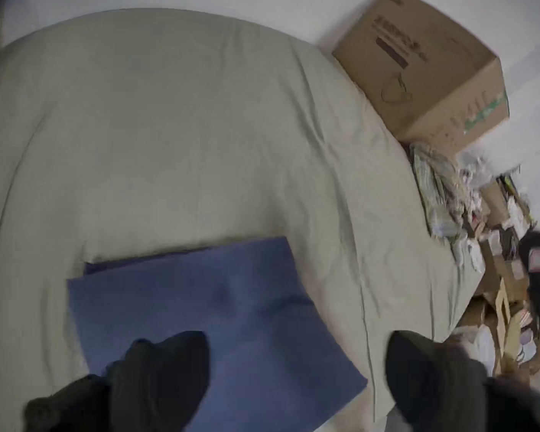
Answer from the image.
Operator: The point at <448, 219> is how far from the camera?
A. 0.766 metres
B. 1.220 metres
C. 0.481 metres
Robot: C
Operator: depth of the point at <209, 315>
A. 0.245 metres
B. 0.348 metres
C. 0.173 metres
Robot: C
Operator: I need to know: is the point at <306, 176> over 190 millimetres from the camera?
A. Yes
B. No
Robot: A
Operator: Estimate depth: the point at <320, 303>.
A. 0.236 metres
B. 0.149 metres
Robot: A
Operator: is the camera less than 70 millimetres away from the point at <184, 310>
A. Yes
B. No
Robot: B
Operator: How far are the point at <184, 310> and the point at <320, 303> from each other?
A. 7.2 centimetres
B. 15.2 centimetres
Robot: B
